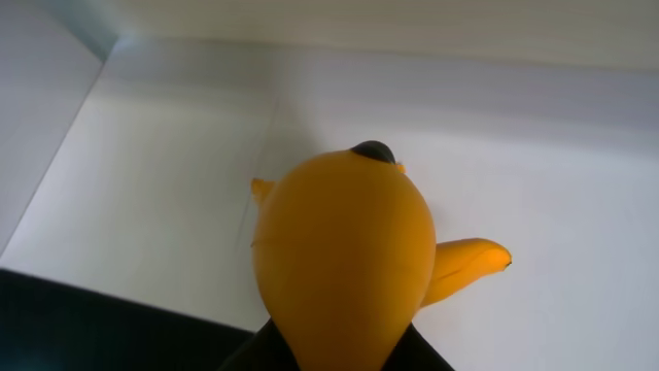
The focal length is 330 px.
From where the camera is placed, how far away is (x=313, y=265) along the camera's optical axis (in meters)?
0.072

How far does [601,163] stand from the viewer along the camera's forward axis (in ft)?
0.604

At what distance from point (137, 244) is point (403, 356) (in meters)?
0.195

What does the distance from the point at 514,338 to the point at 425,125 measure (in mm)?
125

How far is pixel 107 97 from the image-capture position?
256 mm

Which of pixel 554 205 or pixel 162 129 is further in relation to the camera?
pixel 162 129

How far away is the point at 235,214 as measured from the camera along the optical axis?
205 mm

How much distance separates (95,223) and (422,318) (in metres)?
0.211

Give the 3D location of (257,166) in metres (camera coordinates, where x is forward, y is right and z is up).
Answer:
(0.215, -0.041, 0.013)

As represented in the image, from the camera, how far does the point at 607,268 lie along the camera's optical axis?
0.165 m

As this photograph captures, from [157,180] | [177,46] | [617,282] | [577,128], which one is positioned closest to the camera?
[617,282]

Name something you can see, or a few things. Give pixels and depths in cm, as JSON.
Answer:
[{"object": "orange duck toy", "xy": [345, 257], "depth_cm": 7.2}]

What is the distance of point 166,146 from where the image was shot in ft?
0.759

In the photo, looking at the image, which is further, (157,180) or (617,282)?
(157,180)

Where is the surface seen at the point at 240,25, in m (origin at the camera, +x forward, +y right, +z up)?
(0.241, -0.059, 0.117)

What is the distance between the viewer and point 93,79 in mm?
263

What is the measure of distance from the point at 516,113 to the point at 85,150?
294 mm

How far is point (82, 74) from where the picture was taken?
0.254m
